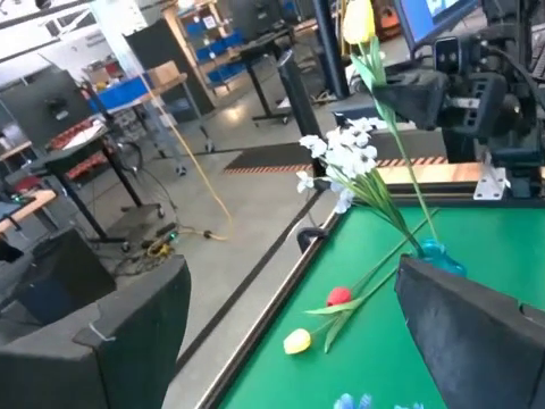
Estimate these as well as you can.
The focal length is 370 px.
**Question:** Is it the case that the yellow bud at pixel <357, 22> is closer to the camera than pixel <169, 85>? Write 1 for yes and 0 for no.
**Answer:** 1

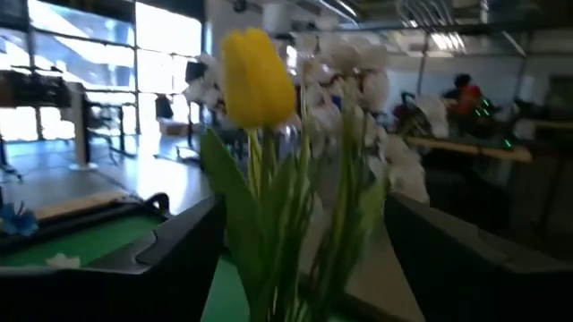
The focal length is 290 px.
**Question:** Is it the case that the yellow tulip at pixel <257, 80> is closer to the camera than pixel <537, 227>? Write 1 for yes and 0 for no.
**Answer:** 1

